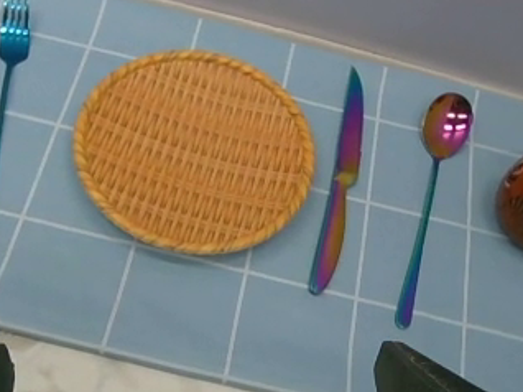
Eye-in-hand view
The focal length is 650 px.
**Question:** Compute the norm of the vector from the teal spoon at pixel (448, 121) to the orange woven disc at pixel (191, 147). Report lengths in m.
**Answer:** Roughly 0.208 metres.

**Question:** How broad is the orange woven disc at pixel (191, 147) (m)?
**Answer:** Roughly 0.176 metres.

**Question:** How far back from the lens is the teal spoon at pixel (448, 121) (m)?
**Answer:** Roughly 0.516 metres.

